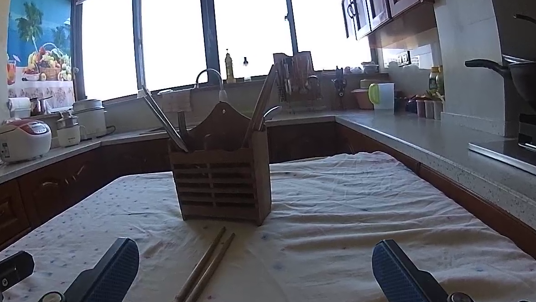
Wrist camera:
Q1. Does the width of the slatted wooden utensil holder located at 221,179 exceed 0.09 m? True or false?
A1. true

Q2. In camera terms, the target is the wooden chopstick located at 200,266: what left/right, up/down and forward/back move should the slatted wooden utensil holder located at 221,179 make to get there? (in meters)
A2. left by 0.013 m, down by 0.094 m and back by 0.112 m

